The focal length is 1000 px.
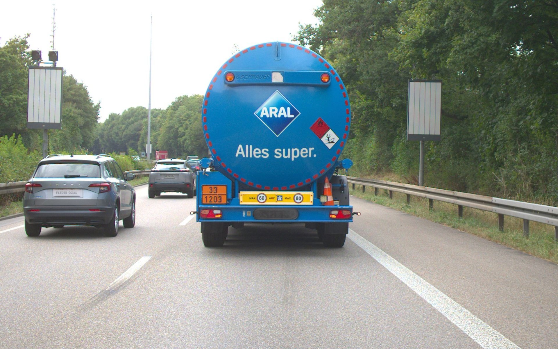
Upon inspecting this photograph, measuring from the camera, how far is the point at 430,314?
9806 mm

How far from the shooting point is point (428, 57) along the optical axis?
2660 cm

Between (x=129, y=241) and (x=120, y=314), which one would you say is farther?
(x=129, y=241)

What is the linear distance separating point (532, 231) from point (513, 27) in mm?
7179

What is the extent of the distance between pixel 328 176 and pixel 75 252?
4308 millimetres

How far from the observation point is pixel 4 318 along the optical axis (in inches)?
363

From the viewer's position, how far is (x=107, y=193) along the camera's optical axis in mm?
18044

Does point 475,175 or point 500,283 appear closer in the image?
point 500,283

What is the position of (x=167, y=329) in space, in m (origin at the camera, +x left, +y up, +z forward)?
(0.96, -1.37, 8.70)

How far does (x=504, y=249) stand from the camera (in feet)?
56.6

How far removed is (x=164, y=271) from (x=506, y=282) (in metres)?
4.50

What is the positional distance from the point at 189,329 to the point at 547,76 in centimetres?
2283

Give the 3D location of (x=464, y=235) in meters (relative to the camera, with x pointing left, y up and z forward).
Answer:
(-3.87, -1.32, 20.60)

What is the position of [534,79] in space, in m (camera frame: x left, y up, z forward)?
(-7.21, 2.53, 27.91)

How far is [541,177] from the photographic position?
1156 inches

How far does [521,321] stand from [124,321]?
371 cm

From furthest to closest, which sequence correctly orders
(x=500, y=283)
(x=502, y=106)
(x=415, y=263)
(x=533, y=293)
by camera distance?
(x=502, y=106) > (x=415, y=263) > (x=500, y=283) > (x=533, y=293)

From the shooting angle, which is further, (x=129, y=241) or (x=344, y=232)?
(x=129, y=241)

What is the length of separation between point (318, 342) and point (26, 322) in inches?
110

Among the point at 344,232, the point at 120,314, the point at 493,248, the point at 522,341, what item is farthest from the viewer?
the point at 493,248

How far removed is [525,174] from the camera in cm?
3092

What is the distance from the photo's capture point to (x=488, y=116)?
3787 cm

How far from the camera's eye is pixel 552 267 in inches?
564
